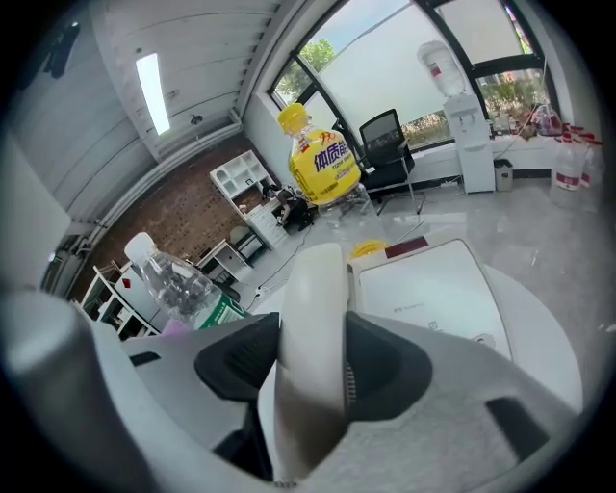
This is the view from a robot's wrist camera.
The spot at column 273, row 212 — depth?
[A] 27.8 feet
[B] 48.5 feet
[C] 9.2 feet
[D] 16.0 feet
C
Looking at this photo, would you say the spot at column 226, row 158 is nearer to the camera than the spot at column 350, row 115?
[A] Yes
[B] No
B
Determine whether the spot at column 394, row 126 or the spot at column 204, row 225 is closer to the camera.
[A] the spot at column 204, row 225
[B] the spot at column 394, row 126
B
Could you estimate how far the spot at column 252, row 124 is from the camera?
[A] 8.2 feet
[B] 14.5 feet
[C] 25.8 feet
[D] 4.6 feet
A
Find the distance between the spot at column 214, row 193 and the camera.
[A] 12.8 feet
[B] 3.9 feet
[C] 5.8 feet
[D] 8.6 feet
D
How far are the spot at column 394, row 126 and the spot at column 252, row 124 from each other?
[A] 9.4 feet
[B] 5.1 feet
A
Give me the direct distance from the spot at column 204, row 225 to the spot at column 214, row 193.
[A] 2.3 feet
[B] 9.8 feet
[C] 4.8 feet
A
